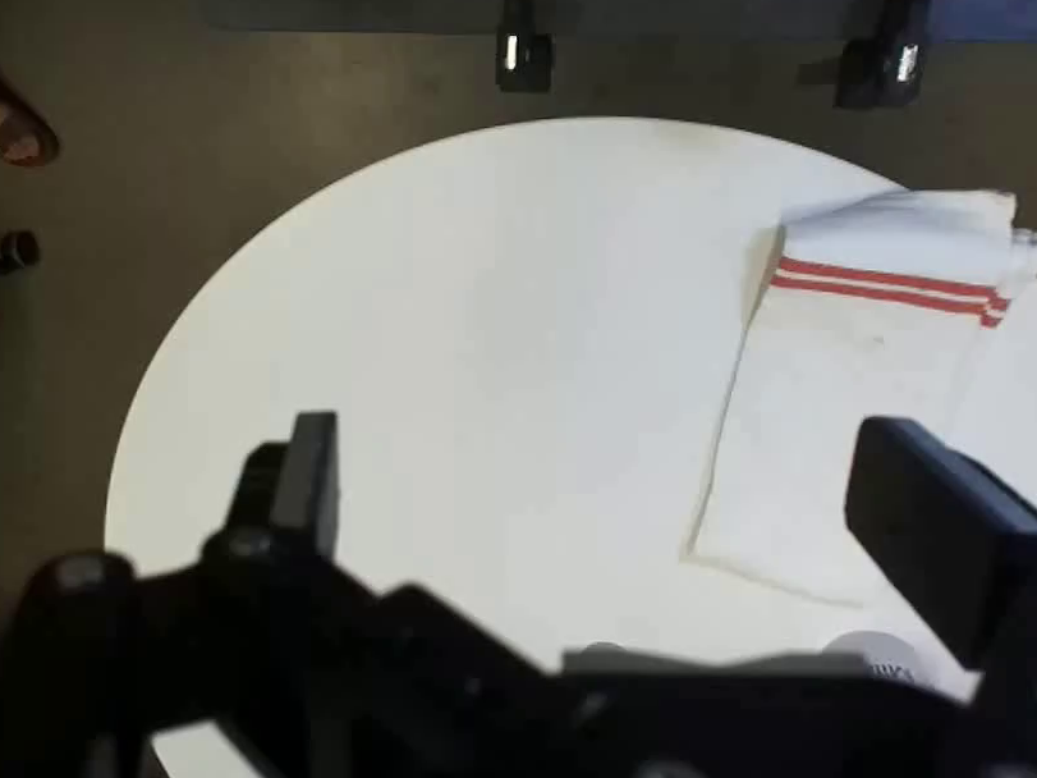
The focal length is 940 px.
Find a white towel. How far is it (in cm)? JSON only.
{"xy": [904, 268], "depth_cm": 63.6}
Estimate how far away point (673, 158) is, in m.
0.694
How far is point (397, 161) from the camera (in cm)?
74.9
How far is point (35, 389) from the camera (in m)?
1.841
